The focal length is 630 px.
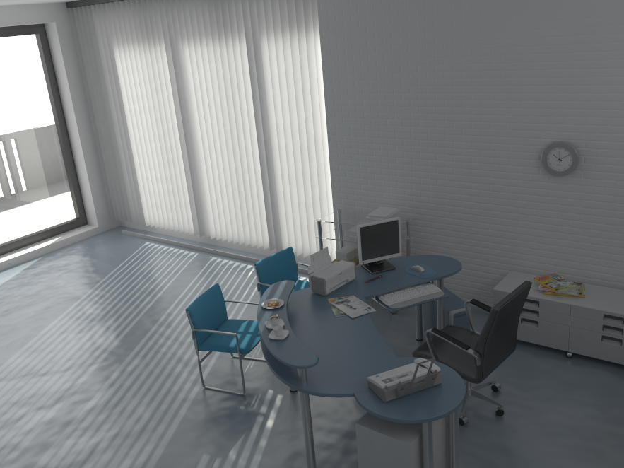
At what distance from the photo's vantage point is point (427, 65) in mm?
5470

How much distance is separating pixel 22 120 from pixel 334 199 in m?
4.66

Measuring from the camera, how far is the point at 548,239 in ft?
17.5

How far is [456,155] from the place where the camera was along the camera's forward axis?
18.3 feet

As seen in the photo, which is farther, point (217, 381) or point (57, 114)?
point (57, 114)

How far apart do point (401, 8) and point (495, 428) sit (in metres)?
3.49

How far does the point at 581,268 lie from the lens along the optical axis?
5231mm

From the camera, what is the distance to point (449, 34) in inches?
207

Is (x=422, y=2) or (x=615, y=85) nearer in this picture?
(x=615, y=85)

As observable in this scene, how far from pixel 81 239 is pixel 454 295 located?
5.81 metres

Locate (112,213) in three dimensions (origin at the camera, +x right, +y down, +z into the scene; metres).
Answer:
(-2.97, -0.31, 9.22)

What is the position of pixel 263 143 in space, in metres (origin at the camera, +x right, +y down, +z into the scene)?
(-0.54, -1.02, 7.07)

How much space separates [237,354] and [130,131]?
4.12m

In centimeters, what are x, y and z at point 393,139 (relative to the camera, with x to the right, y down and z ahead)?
(76, -89, 591)

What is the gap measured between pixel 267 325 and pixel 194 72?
4221mm

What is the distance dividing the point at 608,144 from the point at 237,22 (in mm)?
3869

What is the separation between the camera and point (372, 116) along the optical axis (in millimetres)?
5964

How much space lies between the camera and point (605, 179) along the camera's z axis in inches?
193

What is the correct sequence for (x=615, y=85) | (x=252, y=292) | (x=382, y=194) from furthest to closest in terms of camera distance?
1. (x=252, y=292)
2. (x=382, y=194)
3. (x=615, y=85)

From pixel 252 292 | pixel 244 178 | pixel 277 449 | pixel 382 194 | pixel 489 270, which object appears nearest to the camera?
pixel 277 449

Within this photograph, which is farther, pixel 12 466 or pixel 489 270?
pixel 489 270

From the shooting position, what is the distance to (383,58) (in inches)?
224

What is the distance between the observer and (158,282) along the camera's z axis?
7228 millimetres
